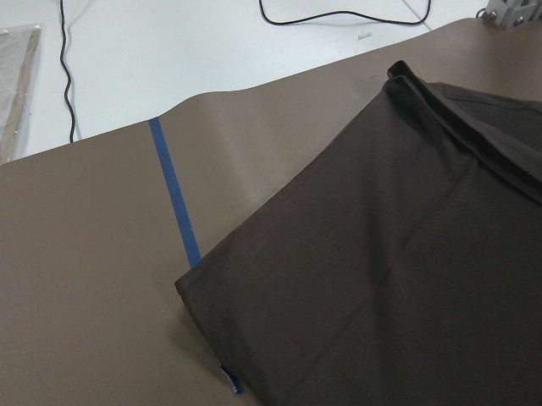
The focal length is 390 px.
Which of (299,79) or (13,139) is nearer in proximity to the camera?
(299,79)

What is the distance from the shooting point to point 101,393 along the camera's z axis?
262 mm

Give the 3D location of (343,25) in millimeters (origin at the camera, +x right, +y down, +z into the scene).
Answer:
(108, -271, 593)

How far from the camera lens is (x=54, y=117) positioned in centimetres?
52.9

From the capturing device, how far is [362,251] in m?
0.301

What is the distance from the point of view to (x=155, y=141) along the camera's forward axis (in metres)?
0.365

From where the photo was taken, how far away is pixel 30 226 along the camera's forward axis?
12.91 inches

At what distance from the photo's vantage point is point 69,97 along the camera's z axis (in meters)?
0.546

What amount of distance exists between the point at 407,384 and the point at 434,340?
0.035 metres

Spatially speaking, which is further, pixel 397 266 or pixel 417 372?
pixel 397 266

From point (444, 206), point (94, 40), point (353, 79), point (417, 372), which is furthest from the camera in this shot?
point (94, 40)

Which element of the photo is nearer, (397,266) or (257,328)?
(257,328)

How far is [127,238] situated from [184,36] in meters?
0.399

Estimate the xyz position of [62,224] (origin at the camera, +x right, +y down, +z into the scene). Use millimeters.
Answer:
(-174, 16, 327)

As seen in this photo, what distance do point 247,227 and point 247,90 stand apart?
0.155 metres

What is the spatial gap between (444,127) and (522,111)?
0.076 metres

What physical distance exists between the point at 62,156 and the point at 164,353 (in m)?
0.211

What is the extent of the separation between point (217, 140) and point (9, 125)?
1.101 ft

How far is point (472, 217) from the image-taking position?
0.309 meters

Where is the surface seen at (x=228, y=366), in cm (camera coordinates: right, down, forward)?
(-2.9, 10.8, 26.3)

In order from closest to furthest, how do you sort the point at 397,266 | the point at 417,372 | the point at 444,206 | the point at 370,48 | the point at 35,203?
the point at 417,372
the point at 397,266
the point at 444,206
the point at 35,203
the point at 370,48

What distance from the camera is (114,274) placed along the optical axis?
30.3cm

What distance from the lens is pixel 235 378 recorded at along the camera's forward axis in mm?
262
